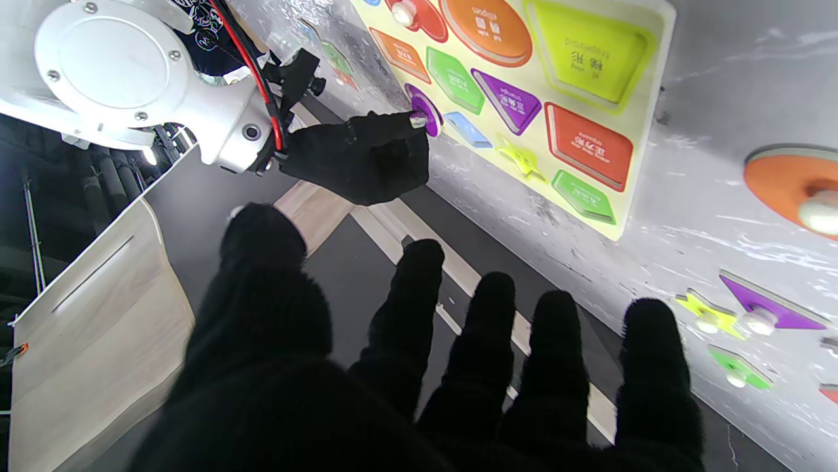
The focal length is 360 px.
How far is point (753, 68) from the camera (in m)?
0.100
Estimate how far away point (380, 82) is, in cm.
33.6
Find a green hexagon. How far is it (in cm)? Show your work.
Location: (452, 77)
Opposite edges: (427, 47), (480, 111)
Size in the image = sqrt((480 - 427)^2 + (111 - 47)^2) = 83 px
Real size: about 5.2 cm
Depth = focal length * real size / size in the image = 360 * 5.2 / 83 = 22.6 cm
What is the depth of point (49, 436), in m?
0.777
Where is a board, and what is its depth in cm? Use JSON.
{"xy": [537, 71], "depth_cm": 16.7}
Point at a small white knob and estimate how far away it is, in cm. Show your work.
Location: (819, 208)
Opposite edges: (818, 193), (818, 232)
Size in the image = 232 - 193 = 39 px
Real size: about 1.2 cm
Depth = focal length * real size / size in the image = 360 * 1.2 / 39 = 11.1 cm
